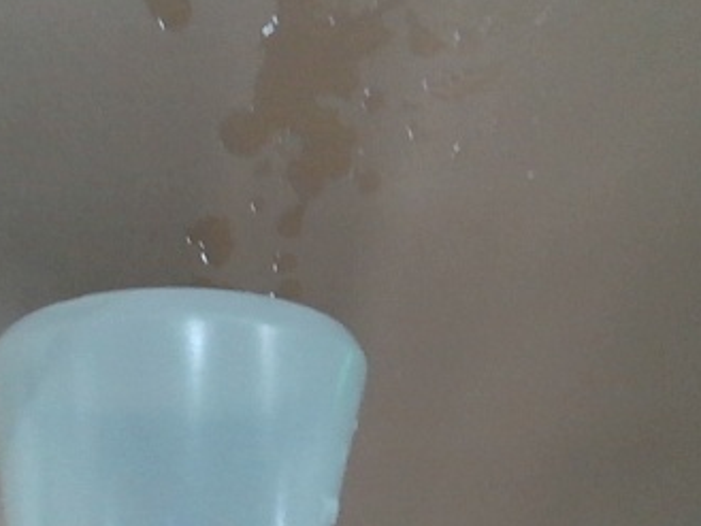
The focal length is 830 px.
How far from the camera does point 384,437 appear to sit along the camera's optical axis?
16.55 inches

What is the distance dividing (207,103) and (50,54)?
2.40 inches

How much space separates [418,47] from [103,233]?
0.145 metres

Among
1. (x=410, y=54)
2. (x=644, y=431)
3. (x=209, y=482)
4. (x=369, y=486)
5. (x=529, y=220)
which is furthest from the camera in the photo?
(x=644, y=431)

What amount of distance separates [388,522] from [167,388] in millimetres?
356

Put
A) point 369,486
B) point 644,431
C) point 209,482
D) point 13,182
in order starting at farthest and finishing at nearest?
1. point 644,431
2. point 369,486
3. point 13,182
4. point 209,482

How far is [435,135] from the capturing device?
36.4cm

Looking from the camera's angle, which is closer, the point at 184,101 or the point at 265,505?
the point at 265,505

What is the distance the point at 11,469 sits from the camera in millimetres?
122

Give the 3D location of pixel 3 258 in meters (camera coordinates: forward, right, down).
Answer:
(0.312, -0.136, -0.003)

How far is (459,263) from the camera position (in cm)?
39.4

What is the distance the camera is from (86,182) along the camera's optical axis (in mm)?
313

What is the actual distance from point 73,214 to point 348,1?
5.21 inches

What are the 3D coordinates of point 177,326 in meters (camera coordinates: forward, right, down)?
(0.119, -0.025, 0.009)

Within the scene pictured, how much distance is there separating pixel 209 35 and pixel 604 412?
30.0 cm

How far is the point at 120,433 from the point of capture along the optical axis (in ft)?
0.376

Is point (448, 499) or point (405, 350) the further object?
point (448, 499)

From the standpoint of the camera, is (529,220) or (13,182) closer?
(13,182)

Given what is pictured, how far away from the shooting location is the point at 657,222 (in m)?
0.429

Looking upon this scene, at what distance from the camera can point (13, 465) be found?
0.122m

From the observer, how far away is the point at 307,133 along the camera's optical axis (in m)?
0.341

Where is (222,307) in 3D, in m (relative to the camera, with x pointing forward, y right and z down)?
(0.123, -0.019, 0.007)
